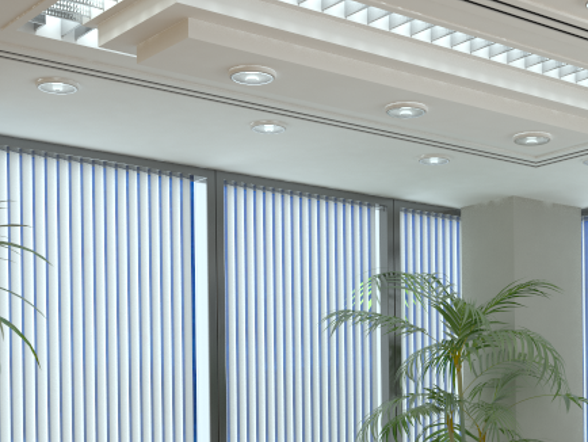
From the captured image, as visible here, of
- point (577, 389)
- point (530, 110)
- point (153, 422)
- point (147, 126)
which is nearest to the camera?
point (530, 110)

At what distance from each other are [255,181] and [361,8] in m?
3.35

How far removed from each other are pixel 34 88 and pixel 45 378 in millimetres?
1957

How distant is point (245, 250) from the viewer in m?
8.87

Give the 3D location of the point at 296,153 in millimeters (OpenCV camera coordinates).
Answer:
(20, -432, 8177)

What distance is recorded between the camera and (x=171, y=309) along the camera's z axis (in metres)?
8.44

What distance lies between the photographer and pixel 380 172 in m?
8.70

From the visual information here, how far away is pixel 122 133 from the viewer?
7.72 m

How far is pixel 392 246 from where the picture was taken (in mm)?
9483

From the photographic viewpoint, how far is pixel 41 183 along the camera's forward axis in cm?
800

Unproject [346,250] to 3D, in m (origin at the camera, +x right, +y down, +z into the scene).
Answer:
(0.40, 0.22, 9.33)

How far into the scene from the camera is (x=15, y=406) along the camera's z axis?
7627 millimetres

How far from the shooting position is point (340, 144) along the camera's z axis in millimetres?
7917

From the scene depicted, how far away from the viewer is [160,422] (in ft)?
26.9

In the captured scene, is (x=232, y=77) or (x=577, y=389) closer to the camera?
(x=232, y=77)

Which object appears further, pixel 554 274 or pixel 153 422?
pixel 554 274

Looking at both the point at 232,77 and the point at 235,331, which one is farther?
the point at 235,331

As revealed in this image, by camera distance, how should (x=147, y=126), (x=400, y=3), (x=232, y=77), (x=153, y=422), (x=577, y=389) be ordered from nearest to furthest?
(x=400, y=3)
(x=232, y=77)
(x=147, y=126)
(x=153, y=422)
(x=577, y=389)

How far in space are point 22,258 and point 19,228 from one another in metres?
0.19

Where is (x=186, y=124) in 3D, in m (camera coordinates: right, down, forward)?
(-0.63, -0.56, 7.48)

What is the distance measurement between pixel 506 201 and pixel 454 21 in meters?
3.98

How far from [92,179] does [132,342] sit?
1.10 meters

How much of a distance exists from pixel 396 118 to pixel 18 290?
2.76 m
